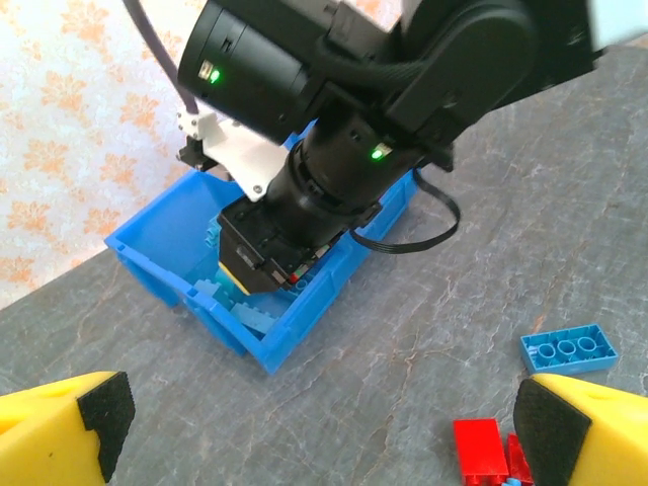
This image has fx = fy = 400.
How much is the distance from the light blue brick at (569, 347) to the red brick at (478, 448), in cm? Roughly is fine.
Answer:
about 12 centimetres
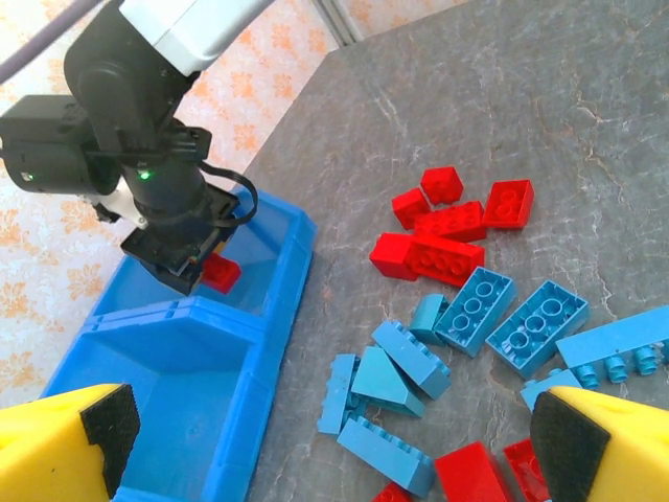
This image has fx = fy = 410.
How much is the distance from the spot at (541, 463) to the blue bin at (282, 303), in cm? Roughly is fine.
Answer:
about 33 centimetres
